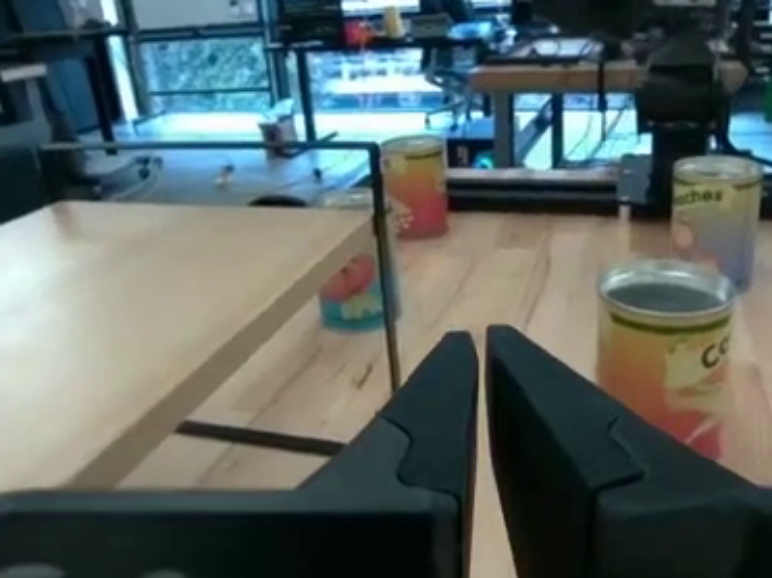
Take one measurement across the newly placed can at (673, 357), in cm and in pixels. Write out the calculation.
True size ~ 6.2 cm
Edges: (598, 350), (726, 362)
Apparent size = sqrt((726 - 598)**2 + (362 - 350)**2) = 129 px
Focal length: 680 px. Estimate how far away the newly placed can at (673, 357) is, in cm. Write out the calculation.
Distance = focal length * true size / apparent size = 680 * 6.2 / 129 = 32.7 cm
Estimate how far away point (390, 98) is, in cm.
429.7
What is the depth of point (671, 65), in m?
0.665
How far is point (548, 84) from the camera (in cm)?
194.1
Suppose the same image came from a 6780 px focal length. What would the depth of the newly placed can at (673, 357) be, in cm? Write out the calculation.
Distance = focal length * true size / apparent size = 6780 * 6.2 / 129 = 325.9 cm
